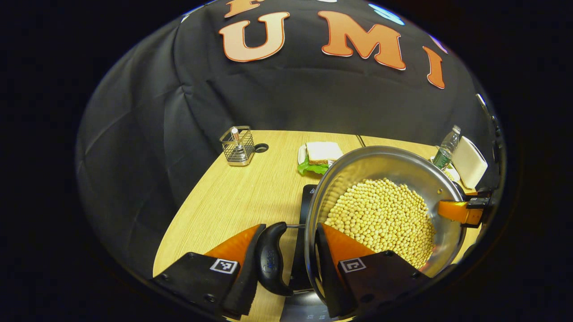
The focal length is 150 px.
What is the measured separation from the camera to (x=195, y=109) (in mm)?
504

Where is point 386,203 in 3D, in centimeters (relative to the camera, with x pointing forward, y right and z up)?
(17.7, 16.3, -7.6)

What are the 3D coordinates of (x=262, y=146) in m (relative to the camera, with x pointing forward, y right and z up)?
(0.498, -0.085, 0.065)

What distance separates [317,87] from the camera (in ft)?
1.392

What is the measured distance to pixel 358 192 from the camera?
196mm

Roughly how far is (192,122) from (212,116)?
0.105 meters

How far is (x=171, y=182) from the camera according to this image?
1.510ft

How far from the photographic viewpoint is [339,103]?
458mm

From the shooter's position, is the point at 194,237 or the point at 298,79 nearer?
the point at 194,237

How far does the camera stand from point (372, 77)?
339 millimetres

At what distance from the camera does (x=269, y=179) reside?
1.257ft

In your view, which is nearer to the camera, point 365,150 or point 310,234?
point 310,234

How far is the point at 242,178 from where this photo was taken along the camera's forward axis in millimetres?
390

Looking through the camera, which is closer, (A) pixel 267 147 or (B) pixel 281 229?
(B) pixel 281 229

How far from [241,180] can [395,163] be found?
372 mm

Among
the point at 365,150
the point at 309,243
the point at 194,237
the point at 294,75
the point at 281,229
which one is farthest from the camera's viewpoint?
the point at 294,75

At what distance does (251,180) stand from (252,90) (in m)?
0.383

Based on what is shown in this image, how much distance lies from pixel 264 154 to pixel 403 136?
644 mm

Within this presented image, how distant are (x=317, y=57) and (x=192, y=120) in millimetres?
588

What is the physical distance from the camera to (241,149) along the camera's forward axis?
40.2 cm

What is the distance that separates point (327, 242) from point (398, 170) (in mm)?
205

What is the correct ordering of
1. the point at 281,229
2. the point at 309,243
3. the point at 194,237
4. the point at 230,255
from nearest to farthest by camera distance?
1. the point at 230,255
2. the point at 309,243
3. the point at 281,229
4. the point at 194,237

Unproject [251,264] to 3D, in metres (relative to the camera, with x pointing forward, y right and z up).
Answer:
(0.067, -0.023, -0.076)
